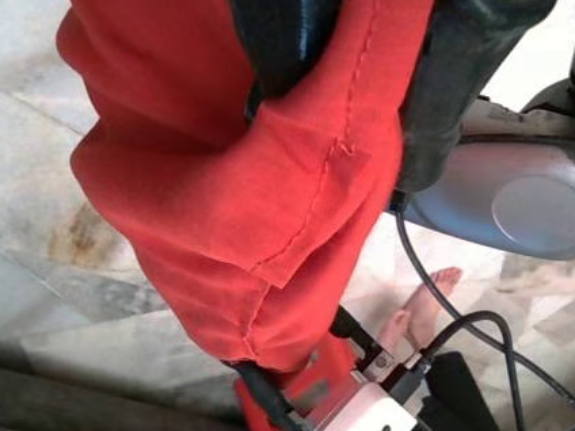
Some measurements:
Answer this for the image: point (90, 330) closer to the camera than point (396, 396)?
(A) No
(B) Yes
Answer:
A
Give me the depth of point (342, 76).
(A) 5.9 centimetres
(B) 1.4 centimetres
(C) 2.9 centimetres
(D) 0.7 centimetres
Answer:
A
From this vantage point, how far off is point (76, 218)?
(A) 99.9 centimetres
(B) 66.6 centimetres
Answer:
A
